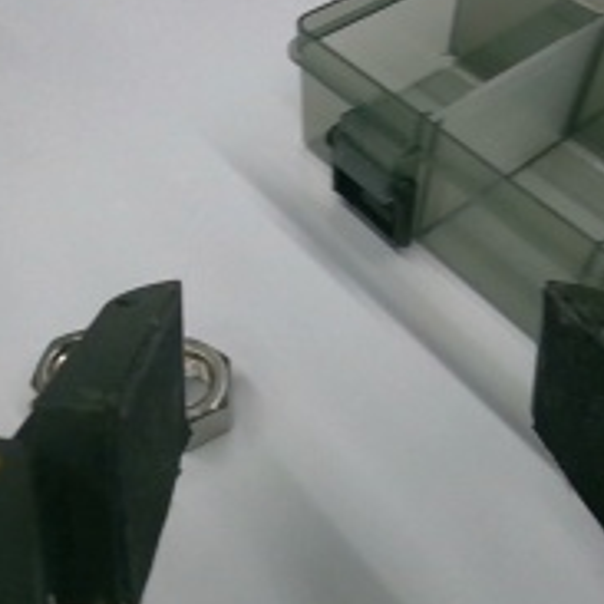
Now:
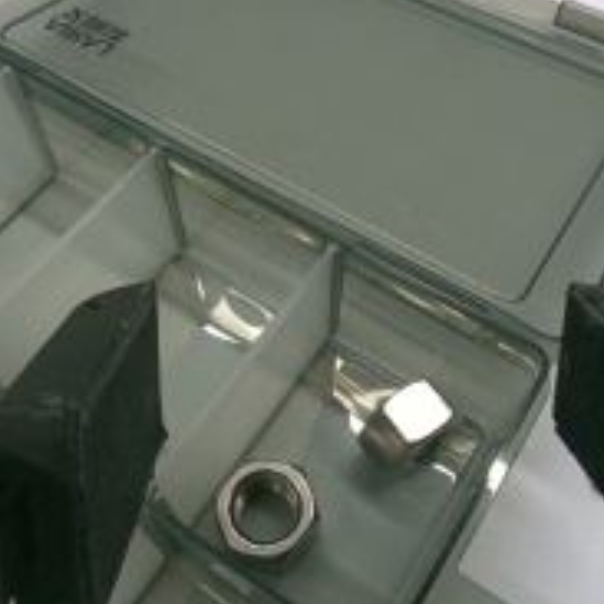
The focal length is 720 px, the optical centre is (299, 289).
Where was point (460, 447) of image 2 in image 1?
out of view
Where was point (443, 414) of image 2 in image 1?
out of view
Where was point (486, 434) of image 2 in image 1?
out of view
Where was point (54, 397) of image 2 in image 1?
on the gripper
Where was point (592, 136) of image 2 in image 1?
out of view
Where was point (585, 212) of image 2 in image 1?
out of view
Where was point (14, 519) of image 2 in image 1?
on the gripper
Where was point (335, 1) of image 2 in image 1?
out of view
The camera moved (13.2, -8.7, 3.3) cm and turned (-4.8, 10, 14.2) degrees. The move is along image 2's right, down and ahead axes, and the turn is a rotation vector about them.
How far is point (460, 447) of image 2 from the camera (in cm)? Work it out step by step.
In image 1: out of view, so can't triangulate
Depth ≈ 16.9 cm
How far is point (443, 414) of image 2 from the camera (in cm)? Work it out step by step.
In image 1: out of view, so can't triangulate
Depth ≈ 15.5 cm
